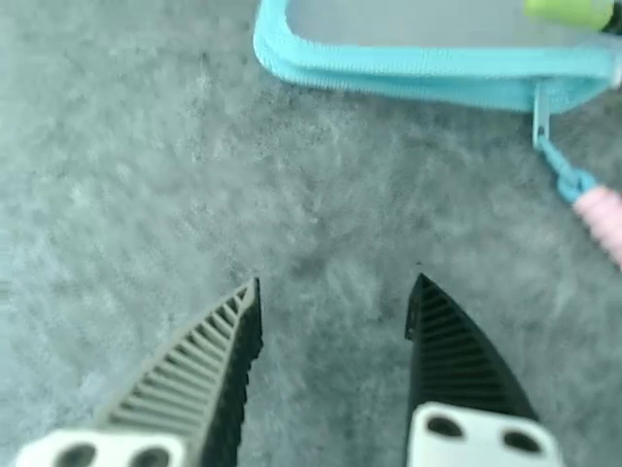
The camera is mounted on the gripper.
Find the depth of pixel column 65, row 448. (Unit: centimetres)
Looks like 7.2 centimetres.

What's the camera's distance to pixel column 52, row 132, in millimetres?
Maybe 177 millimetres.

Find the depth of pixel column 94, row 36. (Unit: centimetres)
18.7 centimetres.

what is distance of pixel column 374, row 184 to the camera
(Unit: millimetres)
Pixel column 374, row 184 sits about 158 millimetres away.

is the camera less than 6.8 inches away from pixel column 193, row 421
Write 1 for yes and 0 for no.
1

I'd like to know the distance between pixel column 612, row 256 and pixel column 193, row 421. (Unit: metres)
approx 0.136 metres

